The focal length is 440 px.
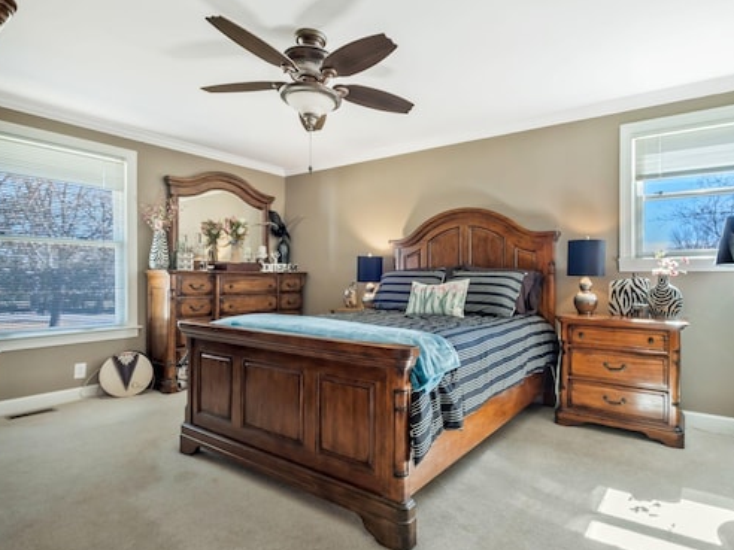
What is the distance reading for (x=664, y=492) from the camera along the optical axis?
214 cm

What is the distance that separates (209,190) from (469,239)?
303 cm

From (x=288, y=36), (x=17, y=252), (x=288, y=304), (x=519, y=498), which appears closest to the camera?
(x=519, y=498)

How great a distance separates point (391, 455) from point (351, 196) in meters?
3.88

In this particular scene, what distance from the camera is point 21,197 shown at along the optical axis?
4.00m

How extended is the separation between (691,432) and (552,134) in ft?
8.62

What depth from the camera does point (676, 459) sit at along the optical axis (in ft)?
8.23

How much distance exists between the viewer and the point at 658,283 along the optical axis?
2941 millimetres

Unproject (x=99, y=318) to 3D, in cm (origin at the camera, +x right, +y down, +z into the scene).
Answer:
(-253, 41, 447)

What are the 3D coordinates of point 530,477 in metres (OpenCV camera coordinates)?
(0.92, 1.13, 2.36)

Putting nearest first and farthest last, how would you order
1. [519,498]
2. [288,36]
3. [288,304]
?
[519,498], [288,36], [288,304]

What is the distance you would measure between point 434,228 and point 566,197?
1.31m

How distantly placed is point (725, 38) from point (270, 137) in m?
3.88

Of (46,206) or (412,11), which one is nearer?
(412,11)

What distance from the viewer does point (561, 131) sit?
3708 millimetres

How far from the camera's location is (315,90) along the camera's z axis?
2366mm

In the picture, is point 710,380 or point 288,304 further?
point 288,304

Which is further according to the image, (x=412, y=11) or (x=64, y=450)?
(x=64, y=450)

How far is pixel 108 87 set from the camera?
354cm

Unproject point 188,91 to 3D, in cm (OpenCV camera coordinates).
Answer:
(-138, -144, 357)

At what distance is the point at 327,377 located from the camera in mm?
2140

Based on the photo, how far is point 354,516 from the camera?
82.3 inches

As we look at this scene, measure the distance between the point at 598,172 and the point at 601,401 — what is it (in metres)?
1.88
